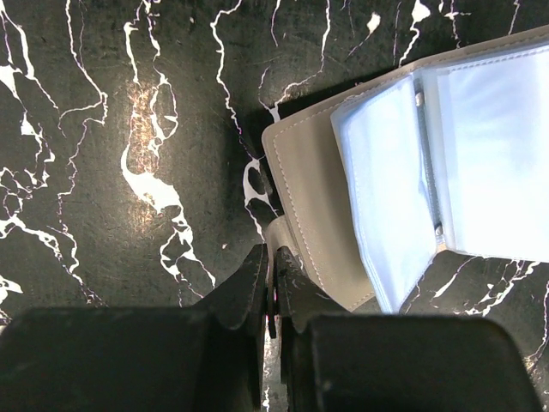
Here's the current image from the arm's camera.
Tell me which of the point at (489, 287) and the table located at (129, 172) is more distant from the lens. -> the point at (489, 287)
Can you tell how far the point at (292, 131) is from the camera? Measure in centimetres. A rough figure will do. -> 14 cm
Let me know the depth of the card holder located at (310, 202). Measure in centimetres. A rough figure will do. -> 15 cm
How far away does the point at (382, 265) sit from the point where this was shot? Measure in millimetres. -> 145 mm
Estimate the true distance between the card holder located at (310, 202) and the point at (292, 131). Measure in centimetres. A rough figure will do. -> 3 cm
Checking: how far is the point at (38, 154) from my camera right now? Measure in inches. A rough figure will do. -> 6 in
